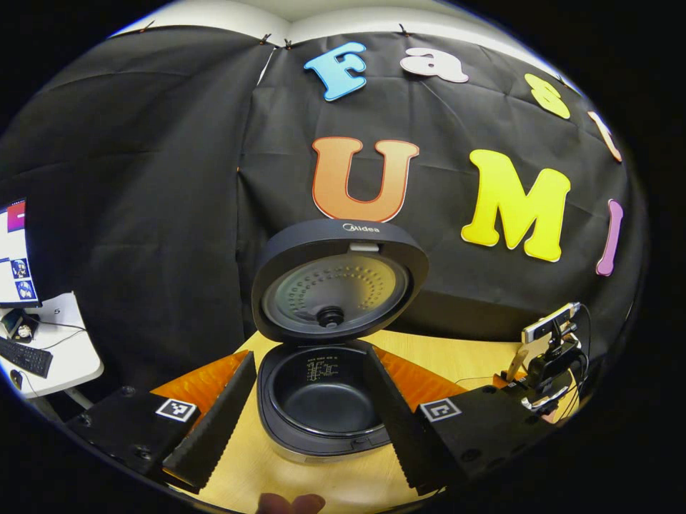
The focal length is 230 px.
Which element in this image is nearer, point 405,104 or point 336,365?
point 336,365

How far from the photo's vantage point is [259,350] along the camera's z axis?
1.567 feet

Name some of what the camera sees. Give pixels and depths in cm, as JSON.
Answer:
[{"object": "rice cooker", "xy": [323, 389], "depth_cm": 35.4}]

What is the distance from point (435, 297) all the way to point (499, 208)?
0.32 metres

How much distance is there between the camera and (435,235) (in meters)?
0.56

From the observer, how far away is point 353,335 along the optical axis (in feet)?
1.16

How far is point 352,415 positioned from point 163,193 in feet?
2.73

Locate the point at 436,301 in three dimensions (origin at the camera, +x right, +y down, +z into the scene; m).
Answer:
(0.268, 0.139, 0.595)

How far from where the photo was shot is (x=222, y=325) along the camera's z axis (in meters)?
0.78

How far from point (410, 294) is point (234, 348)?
87.4cm

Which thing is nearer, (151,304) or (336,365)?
(336,365)

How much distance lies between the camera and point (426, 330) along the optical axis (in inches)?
25.79

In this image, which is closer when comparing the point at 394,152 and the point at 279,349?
the point at 279,349

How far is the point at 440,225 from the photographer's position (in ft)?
1.82

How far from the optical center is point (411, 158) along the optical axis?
0.55 metres

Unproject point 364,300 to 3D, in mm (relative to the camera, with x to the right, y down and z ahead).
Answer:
(31, 69, 317)

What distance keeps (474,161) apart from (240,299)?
3.128 ft

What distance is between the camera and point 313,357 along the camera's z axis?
34.5 cm
